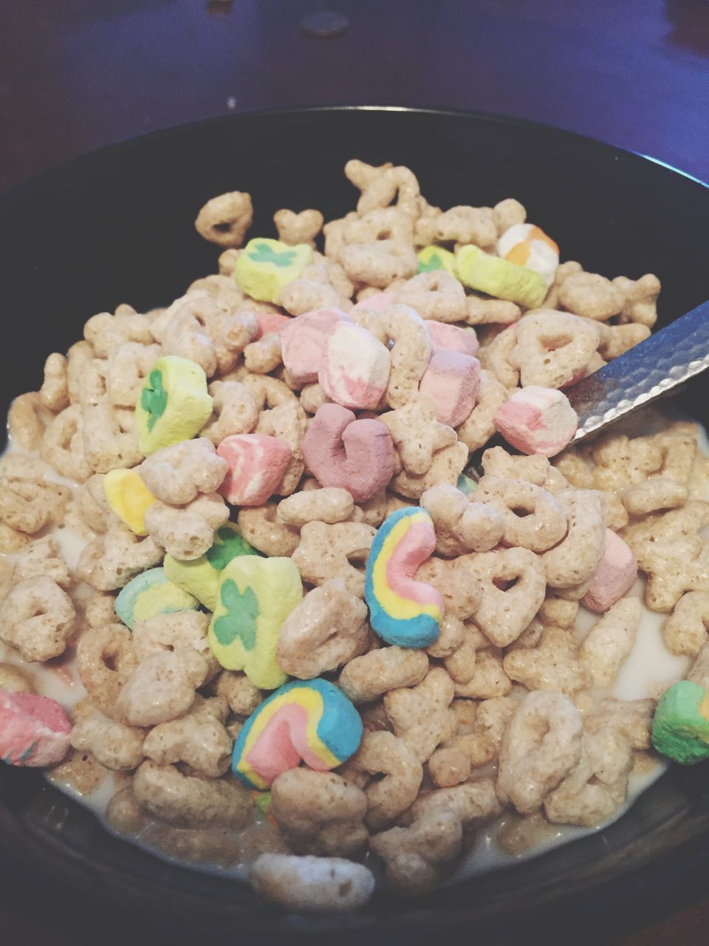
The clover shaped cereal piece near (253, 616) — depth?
14.2 cm
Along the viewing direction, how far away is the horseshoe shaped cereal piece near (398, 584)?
14.1 cm
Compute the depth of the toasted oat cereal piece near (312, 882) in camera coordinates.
12.4 cm
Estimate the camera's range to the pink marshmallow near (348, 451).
15.0 cm
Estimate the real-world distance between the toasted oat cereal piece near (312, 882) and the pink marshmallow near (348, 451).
5.5 cm
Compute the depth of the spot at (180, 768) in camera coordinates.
14.2 cm
